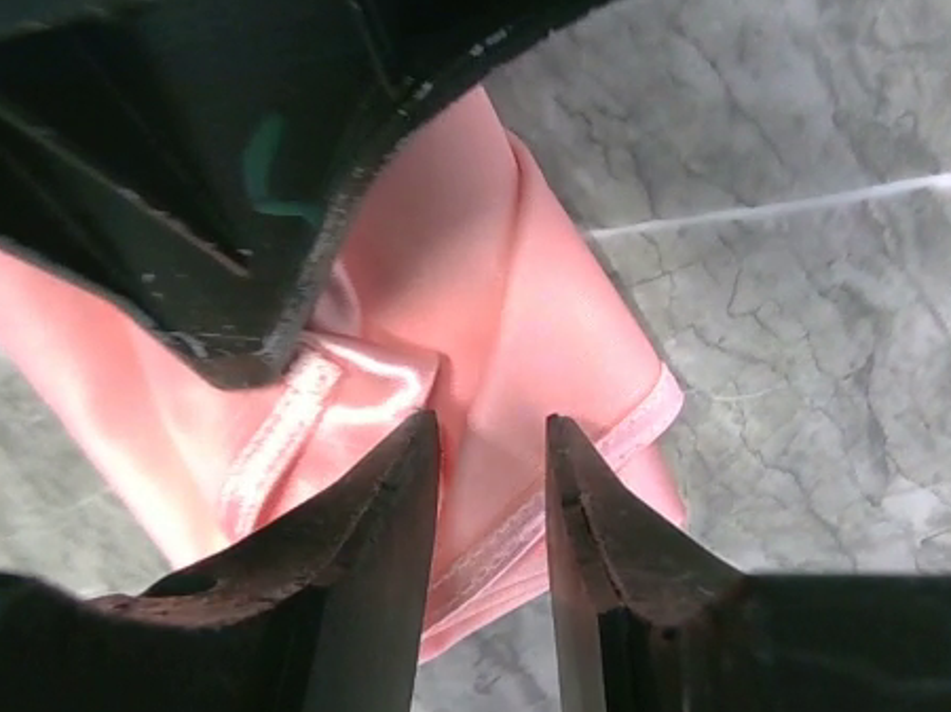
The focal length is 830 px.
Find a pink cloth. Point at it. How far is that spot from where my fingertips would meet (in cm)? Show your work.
Where the fingertips would meet: pixel (486, 436), depth ≈ 14.9 cm
Pink cloth: pixel (470, 307), depth ≈ 15.2 cm
Forward = object depth - fingertip depth = 15.2 - 14.9 = 0.3 cm
Right of the fingertips ≈ -0.3 cm
Down from the fingertips ≈ -2.3 cm
Distance = √(forward² + right² + down²) = √(0.3² + (-0.3)² + (-2.3)²) = 2.3 cm
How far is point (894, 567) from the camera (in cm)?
18.3
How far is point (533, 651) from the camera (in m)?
0.18
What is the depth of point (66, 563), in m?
0.16
